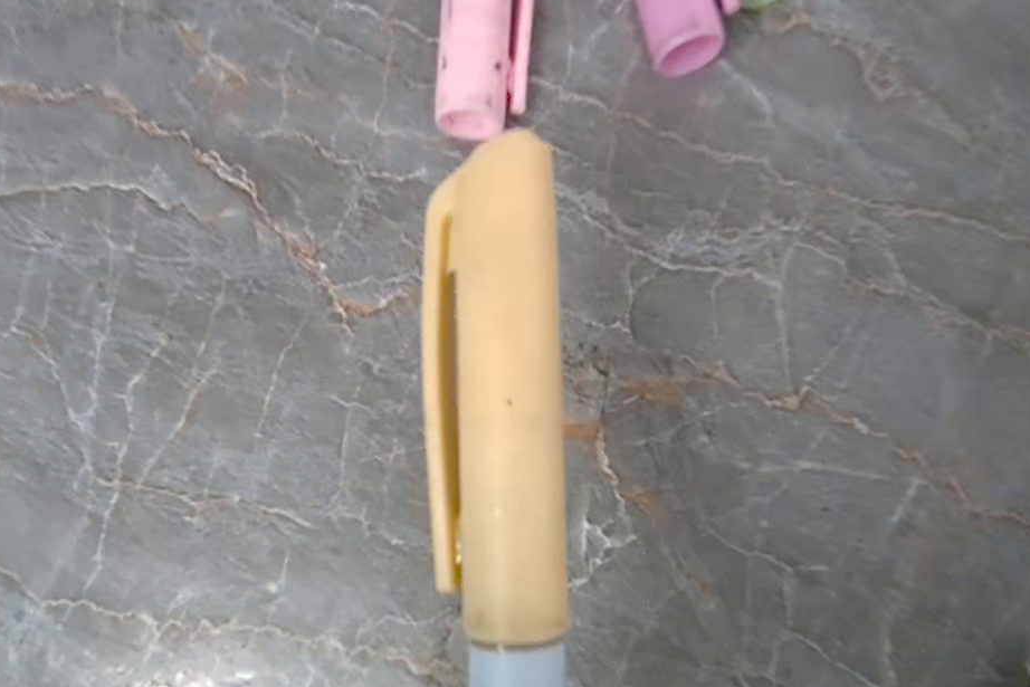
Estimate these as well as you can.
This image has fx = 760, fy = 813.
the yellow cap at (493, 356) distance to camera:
8.9 cm
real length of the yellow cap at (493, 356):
5.6 cm
